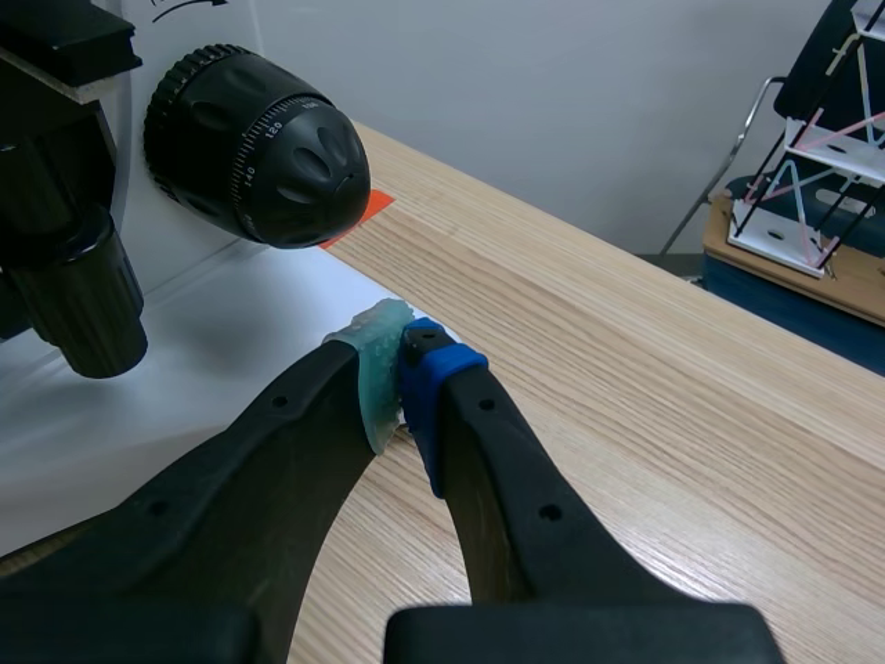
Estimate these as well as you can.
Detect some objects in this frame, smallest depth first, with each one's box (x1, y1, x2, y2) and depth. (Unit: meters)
1. white microscope: [0, 0, 389, 555], 0.174 m
2. orange paper piece: [319, 190, 395, 249], 0.377 m
3. chair: [658, 0, 885, 257], 0.775 m

